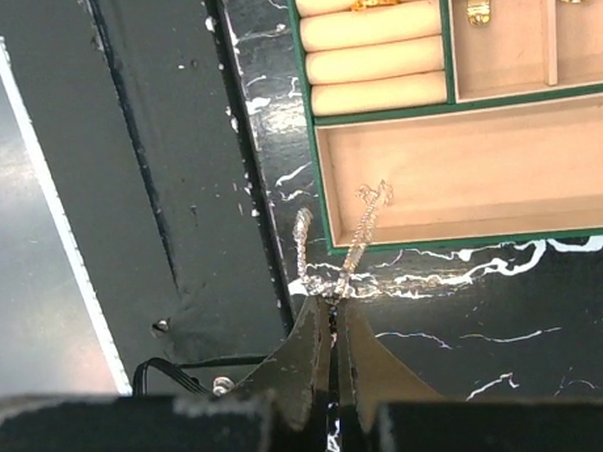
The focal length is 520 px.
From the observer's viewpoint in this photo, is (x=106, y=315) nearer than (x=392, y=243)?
No

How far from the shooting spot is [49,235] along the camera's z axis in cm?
32.5

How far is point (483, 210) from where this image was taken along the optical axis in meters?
0.256

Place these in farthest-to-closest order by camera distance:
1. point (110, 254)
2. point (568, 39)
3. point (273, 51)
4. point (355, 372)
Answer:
point (110, 254)
point (273, 51)
point (568, 39)
point (355, 372)

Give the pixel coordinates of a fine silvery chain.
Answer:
(358,228)

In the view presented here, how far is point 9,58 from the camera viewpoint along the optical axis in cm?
29.2

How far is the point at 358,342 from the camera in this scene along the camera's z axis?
10.4cm

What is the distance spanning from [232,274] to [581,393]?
0.702 ft

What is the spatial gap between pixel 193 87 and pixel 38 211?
5.11 inches

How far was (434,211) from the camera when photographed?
0.263 metres

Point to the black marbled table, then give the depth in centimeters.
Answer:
(544, 313), 27.0 centimeters

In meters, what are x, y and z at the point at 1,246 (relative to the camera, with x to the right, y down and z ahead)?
(-0.189, 0.014, 0.337)

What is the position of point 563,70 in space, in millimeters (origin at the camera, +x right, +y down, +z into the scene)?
(119, -71, 226)

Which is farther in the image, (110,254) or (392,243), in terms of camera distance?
(110,254)

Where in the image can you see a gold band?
(374,3)

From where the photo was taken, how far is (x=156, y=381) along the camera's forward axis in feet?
1.119

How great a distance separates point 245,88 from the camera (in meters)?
0.269

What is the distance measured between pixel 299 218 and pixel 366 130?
0.061 metres

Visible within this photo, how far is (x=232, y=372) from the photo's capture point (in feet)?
1.053

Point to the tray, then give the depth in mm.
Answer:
(518, 169), 246 mm

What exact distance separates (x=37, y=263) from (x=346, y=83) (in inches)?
9.02
